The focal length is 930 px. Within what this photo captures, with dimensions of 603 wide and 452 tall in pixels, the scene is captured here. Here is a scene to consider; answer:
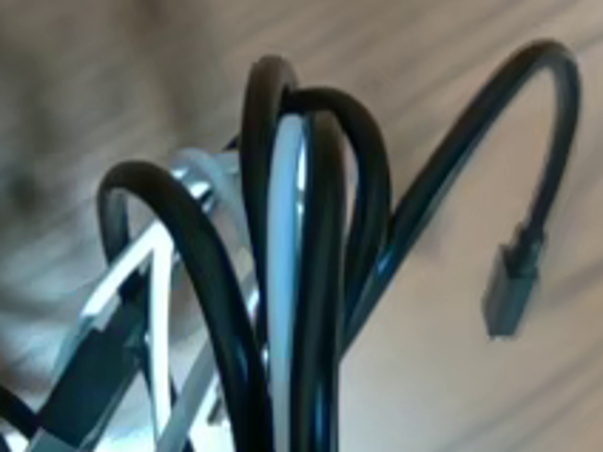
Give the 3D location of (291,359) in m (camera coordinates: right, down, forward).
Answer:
(-0.001, 0.013, 0.088)

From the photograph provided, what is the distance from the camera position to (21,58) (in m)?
0.165

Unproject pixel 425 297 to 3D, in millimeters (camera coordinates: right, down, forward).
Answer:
(31, 18, 230)

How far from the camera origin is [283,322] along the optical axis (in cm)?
8.9

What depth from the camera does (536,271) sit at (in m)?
0.249

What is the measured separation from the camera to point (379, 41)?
0.205 metres

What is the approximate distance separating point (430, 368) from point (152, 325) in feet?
0.352

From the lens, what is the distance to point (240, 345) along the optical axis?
91 mm

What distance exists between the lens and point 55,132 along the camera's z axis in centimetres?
17.2

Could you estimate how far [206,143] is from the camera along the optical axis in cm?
18.8

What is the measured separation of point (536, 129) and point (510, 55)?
22 millimetres

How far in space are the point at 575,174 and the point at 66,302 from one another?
141mm

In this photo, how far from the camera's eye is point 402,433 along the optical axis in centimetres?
23.8

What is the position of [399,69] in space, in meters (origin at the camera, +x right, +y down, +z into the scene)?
(0.022, -0.035, 0.210)

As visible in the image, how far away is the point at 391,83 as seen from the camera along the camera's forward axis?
209 mm
